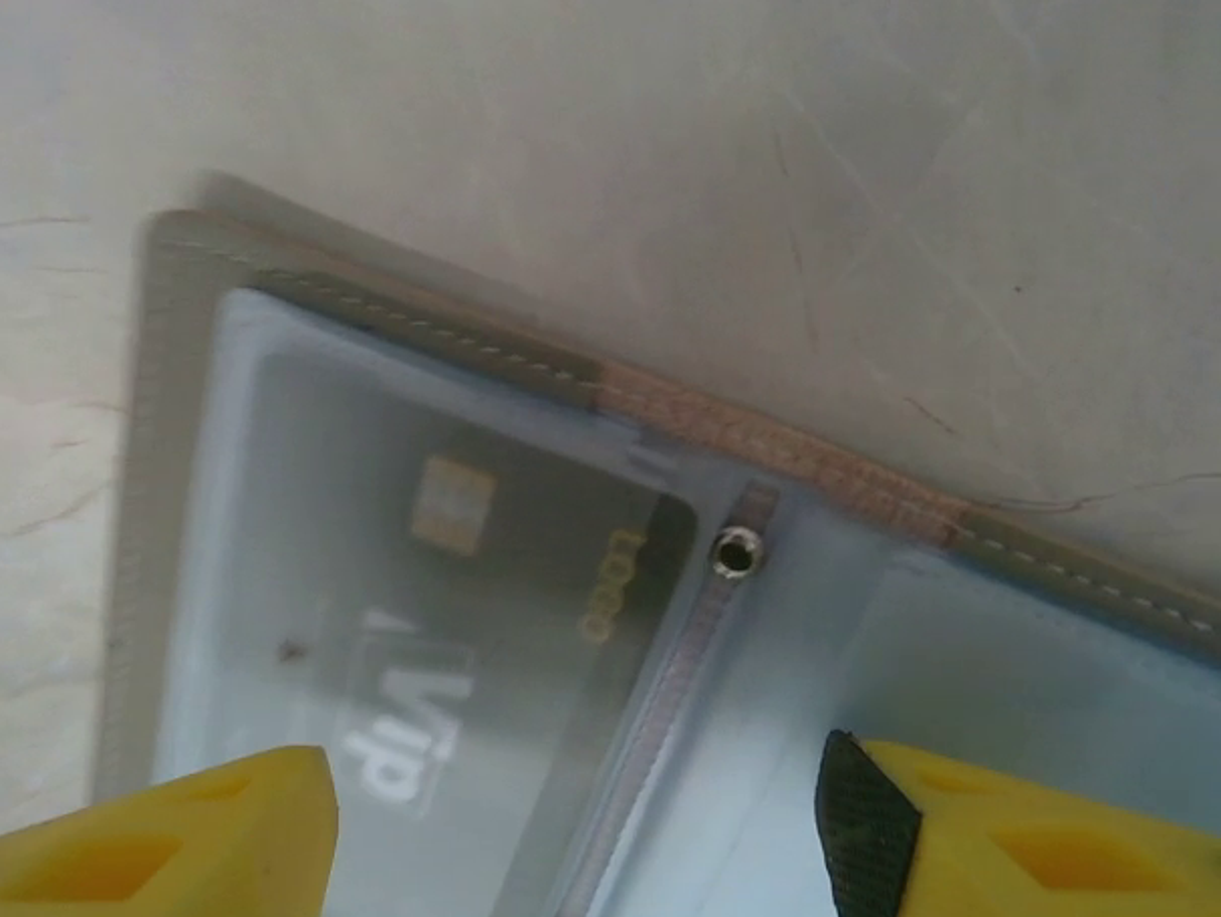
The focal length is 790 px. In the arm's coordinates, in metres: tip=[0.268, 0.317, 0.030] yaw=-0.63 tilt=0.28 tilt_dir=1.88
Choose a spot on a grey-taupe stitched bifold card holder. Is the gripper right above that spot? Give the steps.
Grey-taupe stitched bifold card holder: at (569, 603)
Going straight down, the gripper lands at: (598, 731)
Offset right in the image ≈ -0.004 m
Offset up in the image ≈ 0.018 m
Image right, in the arm's axes = (cos(yaw), sin(yaw)) = (cos(-0.63), sin(-0.63)) = (0.808, -0.589)
Image up, in the arm's axes = (-sin(yaw), cos(yaw)) = (0.589, 0.808)
Move = offset right × image right + offset up × image up = -0.004 × (0.808, -0.589) + 0.018 × (0.589, 0.808) = (0.007, 0.017) m
Goal = tip + move = (0.268, 0.317) + (0.007, 0.017) = (0.275, 0.334) m
Length of the move = √(0.007² + 0.017²) = 0.018 m
Lined up (within 0.02 m)? 0.018 < 0.02, so yes
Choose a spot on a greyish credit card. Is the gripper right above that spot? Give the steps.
Greyish credit card: at (444, 595)
Going straight down, the gripper lands at: (598, 731)
Offset right in the image ≈ -0.019 m
Offset up in the image ≈ 0.019 m
Image right, in the arm's axes = (cos(yaw), sin(yaw)) = (cos(-0.63), sin(-0.63)) = (0.808, -0.589)
Image up, in the arm's axes = (-sin(yaw), cos(yaw)) = (0.589, 0.808)
Move = offset right × image right + offset up × image up = -0.019 × (0.808, -0.589) + 0.019 × (0.589, 0.808) = (-0.004, 0.027) m
Goal = tip + move = (0.268, 0.317) + (-0.004, 0.027) = (0.264, 0.344) m
Length of the move = √((-0.004)² + 0.027²) = 0.027 m
Lined up (within 0.02 m)? 0.027 ≥ 0.02, so no
